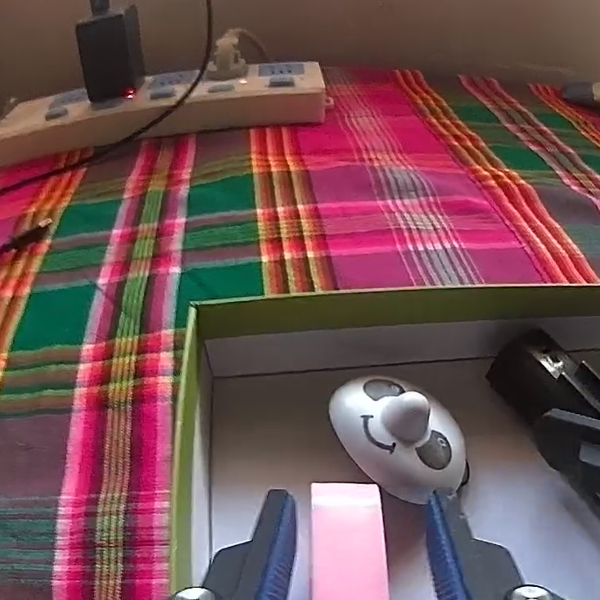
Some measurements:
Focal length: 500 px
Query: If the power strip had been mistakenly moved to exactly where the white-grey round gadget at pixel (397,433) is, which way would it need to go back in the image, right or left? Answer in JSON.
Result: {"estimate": "left"}
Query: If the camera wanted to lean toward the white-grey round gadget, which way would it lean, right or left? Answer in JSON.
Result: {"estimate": "right"}
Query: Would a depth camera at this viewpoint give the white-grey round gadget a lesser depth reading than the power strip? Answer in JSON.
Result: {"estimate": "yes"}
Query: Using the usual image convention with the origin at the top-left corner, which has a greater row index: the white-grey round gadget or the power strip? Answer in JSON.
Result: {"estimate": "the white-grey round gadget"}
